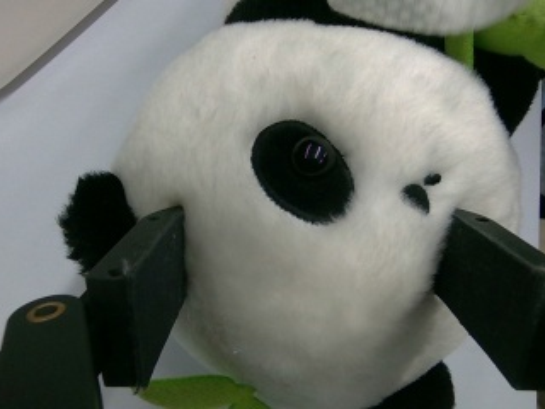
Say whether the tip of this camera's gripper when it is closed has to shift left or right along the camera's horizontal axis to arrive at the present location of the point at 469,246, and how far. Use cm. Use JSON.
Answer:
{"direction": "right", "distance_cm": 3.1}

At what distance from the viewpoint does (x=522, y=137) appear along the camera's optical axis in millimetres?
245

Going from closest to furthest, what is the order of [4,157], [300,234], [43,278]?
[300,234] → [43,278] → [4,157]

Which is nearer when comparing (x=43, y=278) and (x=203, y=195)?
(x=203, y=195)

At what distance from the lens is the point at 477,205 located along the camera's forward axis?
0.290 ft

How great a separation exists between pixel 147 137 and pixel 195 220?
0.02m

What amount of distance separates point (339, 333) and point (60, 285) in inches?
5.42

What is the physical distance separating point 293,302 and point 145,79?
192 mm

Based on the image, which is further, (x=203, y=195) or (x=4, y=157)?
(x=4, y=157)

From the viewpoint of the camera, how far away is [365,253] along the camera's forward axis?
0.276 ft

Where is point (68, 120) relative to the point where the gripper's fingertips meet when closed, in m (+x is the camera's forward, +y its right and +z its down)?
(0.095, -0.126, -0.055)

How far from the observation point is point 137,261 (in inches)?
2.63

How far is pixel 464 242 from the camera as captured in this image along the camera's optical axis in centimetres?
8.1

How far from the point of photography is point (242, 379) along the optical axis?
0.10 metres

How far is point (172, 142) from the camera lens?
8.8 cm

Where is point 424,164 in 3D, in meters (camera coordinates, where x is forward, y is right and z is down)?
(0.084, 0.035, -0.009)

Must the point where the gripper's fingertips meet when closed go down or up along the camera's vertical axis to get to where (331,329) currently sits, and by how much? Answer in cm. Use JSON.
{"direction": "down", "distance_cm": 2.3}

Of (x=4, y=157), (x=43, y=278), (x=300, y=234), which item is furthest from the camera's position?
(x=4, y=157)

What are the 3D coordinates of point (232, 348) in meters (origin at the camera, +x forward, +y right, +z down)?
(0.098, -0.011, 0.038)

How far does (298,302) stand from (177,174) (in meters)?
0.04

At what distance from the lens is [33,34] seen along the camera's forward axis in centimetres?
20.6

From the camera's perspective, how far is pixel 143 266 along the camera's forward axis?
6.8 centimetres

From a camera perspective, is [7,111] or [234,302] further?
[7,111]

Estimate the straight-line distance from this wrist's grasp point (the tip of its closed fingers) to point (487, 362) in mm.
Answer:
133

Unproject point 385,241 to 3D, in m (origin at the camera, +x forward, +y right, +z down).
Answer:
(0.084, 0.026, 0.008)
